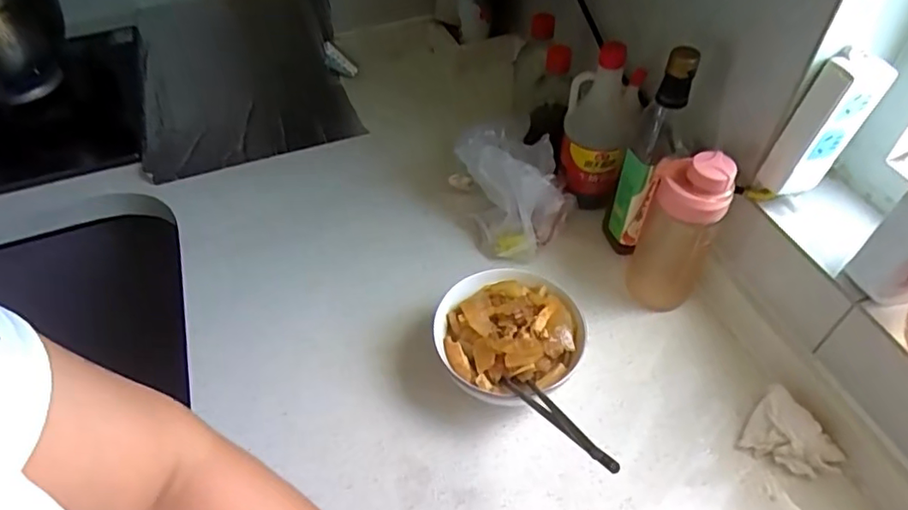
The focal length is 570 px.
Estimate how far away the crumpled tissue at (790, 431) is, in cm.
54.5
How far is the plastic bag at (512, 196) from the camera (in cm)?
71.2
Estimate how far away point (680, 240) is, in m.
0.585
